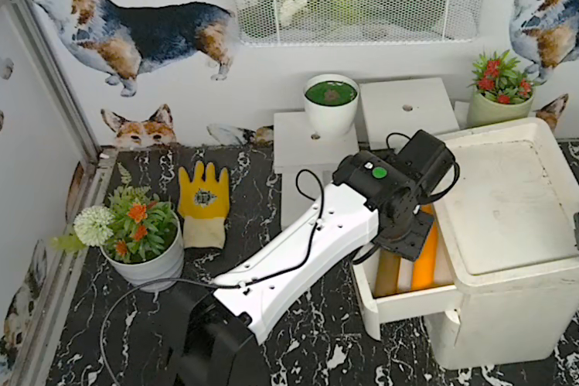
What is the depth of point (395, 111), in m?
0.979
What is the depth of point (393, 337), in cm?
95.7
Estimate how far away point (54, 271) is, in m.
1.102
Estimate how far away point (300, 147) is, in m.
1.012
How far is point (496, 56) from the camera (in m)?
0.932
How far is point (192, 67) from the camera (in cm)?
111.2
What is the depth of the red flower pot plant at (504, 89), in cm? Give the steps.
True span ≈ 10.7 cm
Edges: (471, 89), (536, 89)
Span in pixels = 536 − 471 = 65 px
Focal length ≈ 580 px
Distance = focal length × true span ÷ span in pixels = 580 × 10.7 ÷ 65 = 95.5 cm
